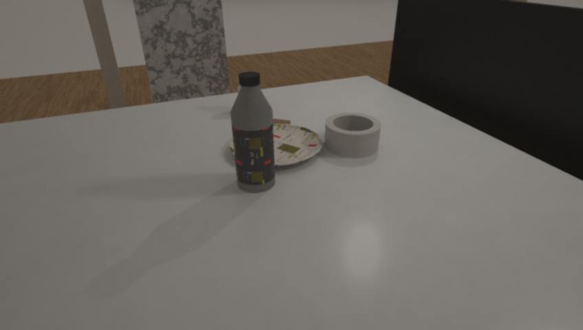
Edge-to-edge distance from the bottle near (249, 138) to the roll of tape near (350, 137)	136 millimeters
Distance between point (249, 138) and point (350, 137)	208 millimeters
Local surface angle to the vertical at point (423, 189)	90°
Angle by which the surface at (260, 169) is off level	90°
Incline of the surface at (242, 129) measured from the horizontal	90°
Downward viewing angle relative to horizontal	30°
